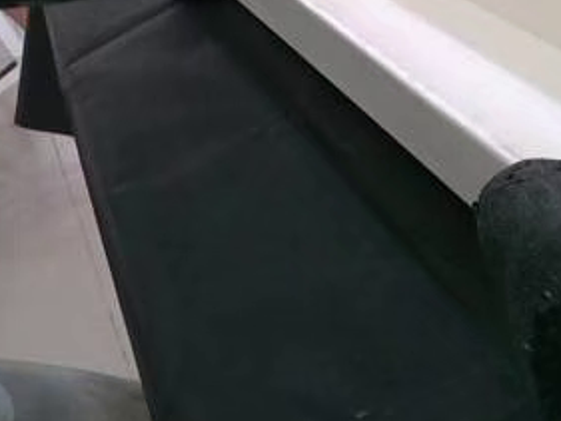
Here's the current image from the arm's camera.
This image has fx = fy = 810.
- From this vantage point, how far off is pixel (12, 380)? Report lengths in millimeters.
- 421 millimeters
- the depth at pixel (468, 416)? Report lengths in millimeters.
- 173 millimeters
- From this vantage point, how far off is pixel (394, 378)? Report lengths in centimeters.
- 18.5 centimeters
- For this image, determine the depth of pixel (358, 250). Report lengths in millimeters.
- 217 millimeters
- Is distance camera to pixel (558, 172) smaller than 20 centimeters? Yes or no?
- Yes
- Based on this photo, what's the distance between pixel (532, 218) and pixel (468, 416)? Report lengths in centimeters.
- 8.9 centimeters
